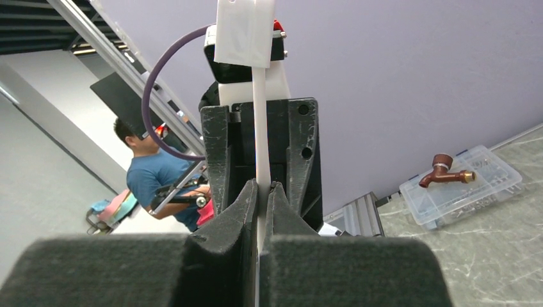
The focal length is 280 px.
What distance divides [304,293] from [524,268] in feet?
1.88

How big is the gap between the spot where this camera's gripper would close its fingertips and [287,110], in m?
0.08

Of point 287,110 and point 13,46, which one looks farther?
point 13,46

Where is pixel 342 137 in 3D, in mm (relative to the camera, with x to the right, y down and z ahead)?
(174, -38, 738)

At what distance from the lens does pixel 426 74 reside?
2.093ft

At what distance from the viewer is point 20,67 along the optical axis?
3.12m

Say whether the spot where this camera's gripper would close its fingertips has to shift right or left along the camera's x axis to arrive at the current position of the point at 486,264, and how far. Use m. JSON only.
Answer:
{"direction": "right", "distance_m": 0.360}

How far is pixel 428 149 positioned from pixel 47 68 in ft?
14.06

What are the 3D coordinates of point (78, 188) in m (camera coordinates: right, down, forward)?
(-2.343, 0.435, 3.255)

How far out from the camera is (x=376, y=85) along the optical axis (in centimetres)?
66.5

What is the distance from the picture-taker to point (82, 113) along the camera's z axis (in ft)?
11.21

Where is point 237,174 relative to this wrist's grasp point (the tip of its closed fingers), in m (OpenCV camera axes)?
(-0.023, -0.003, 0.055)

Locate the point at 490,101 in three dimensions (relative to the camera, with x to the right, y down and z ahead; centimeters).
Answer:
(50.1, -11.9, 64.3)

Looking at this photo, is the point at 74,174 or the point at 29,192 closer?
the point at 29,192

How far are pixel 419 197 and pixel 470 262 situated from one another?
0.16m

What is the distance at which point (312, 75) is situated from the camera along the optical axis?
0.68 metres

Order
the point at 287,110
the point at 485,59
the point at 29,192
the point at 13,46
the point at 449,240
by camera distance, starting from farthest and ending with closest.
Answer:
1. the point at 13,46
2. the point at 29,192
3. the point at 485,59
4. the point at 449,240
5. the point at 287,110

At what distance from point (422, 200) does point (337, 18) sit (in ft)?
1.45

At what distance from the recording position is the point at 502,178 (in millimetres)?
525

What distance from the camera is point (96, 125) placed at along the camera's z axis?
11.408 ft

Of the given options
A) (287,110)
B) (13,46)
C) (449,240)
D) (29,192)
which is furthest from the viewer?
(13,46)

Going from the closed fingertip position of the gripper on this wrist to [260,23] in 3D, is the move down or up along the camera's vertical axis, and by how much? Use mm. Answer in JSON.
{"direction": "up", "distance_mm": 69}

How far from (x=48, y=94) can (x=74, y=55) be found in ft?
2.93

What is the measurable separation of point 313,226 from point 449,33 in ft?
1.96

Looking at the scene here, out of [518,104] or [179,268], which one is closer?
[179,268]

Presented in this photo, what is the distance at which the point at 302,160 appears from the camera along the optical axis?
195 mm

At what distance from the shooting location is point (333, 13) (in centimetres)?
60.8
